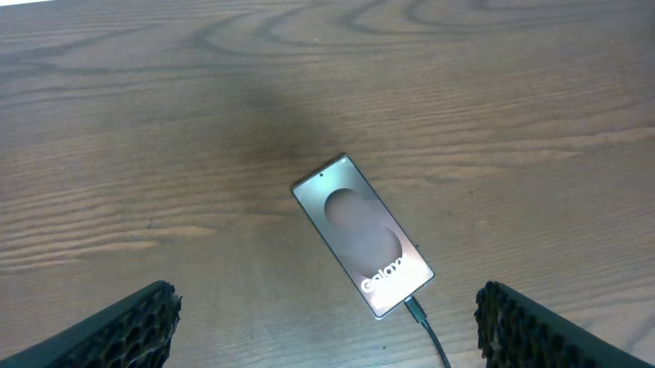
[request] Can you see whether the spot at x=88, y=21 or the spot at x=101, y=182 is farther from the camera?
(A) the spot at x=101, y=182
(B) the spot at x=88, y=21
[reply] (B) the spot at x=88, y=21
[request] Taking depth into account, what's the distance between the spot at x=435, y=241 and the spot at x=101, y=182?
(A) 0.21 meters
(B) 0.37 meters
[reply] (B) 0.37 meters
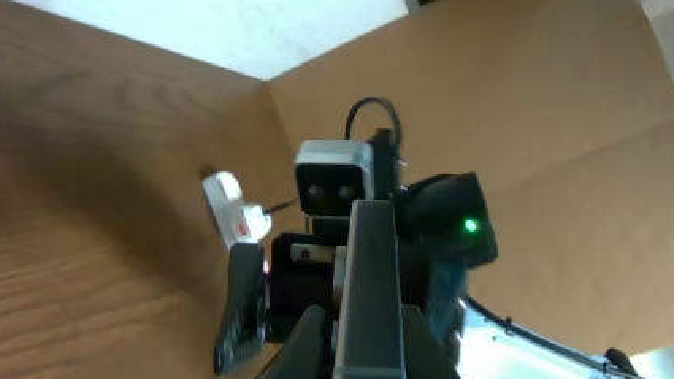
[request] Can you see whether the spot at x=603, y=156 or the spot at x=292, y=154 is farther from the camera?
(A) the spot at x=603, y=156
(B) the spot at x=292, y=154
[reply] (B) the spot at x=292, y=154
[request] Taking depth into account, what's the distance between the spot at x=100, y=15 and the spot at x=292, y=154?
(A) 0.60 meters
(B) 0.92 meters
[reply] (A) 0.60 meters
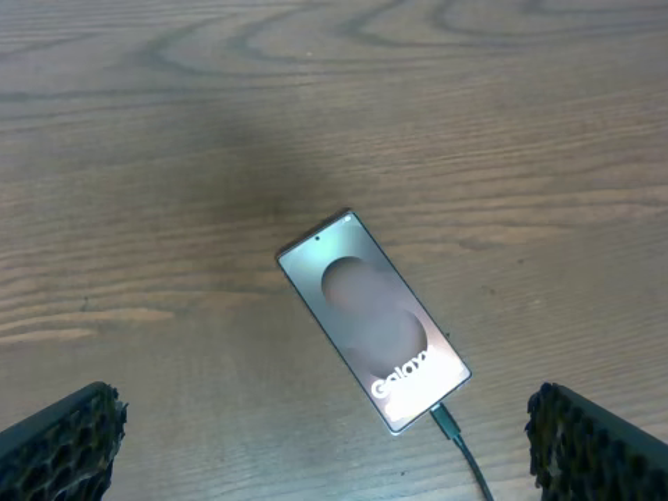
[request] Can you see whether the spot at x=614, y=191 or the spot at x=331, y=439 is farther from the camera?
(A) the spot at x=614, y=191
(B) the spot at x=331, y=439
[reply] (A) the spot at x=614, y=191
[request] Taking depth into account, what's the distance between the spot at x=331, y=439 and the spot at x=497, y=191?
(A) 0.25 meters
(B) 0.16 meters
[reply] (A) 0.25 meters
